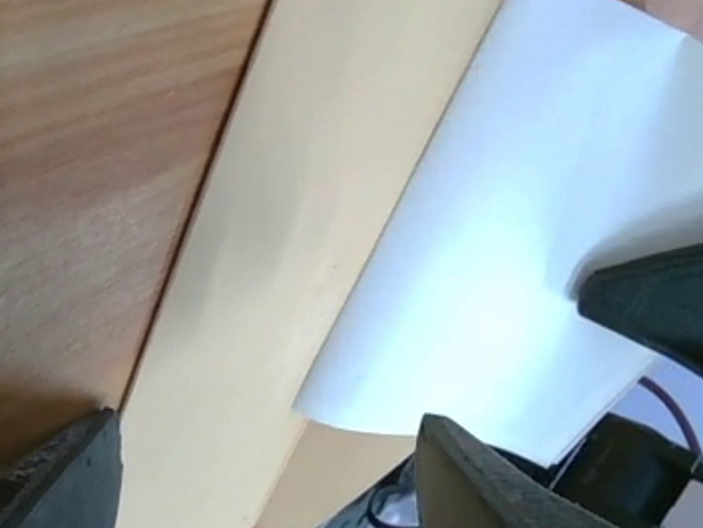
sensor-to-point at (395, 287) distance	22.9 cm.
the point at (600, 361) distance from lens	25.5 cm.
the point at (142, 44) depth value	10.1 cm.
